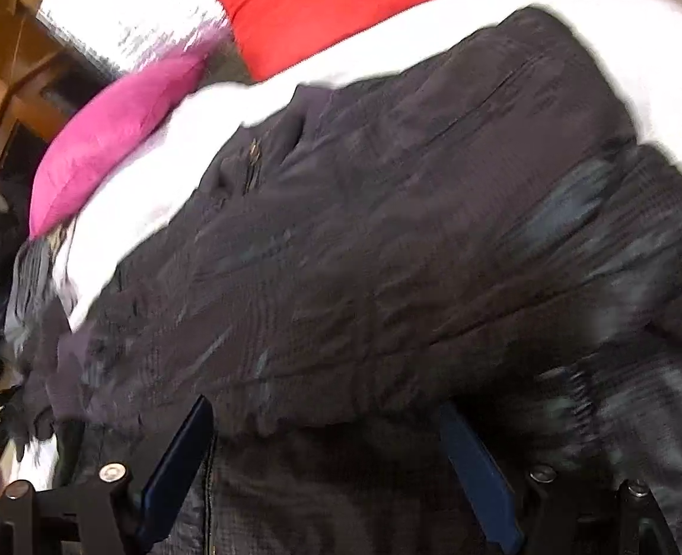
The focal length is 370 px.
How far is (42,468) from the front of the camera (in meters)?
0.36

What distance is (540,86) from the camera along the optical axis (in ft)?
0.44

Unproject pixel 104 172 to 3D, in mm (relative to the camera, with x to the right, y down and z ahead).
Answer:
(-394, -184, 505)

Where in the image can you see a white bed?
(612, 35)

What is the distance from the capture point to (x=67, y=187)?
0.49 meters

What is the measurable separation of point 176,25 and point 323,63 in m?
0.49

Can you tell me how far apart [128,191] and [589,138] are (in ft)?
1.99

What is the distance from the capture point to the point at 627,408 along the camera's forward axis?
89 millimetres

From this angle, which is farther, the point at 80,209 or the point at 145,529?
the point at 80,209

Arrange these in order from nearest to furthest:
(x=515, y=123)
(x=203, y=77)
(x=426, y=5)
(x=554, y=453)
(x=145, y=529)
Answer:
(x=145, y=529) < (x=554, y=453) < (x=515, y=123) < (x=426, y=5) < (x=203, y=77)

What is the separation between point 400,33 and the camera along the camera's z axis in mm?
405

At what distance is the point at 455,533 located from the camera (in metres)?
0.10

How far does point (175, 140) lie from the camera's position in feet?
1.70

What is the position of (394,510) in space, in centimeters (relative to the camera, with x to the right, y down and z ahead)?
(2.0, 8.3, 11.2)

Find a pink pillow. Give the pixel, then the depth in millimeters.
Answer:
(108,142), 479 millimeters

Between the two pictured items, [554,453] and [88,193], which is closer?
[554,453]

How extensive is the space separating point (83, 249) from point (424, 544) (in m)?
0.69

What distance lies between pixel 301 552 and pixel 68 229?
2.407 ft

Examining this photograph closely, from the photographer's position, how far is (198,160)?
1.583ft

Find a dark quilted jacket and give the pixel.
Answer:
[405, 249]
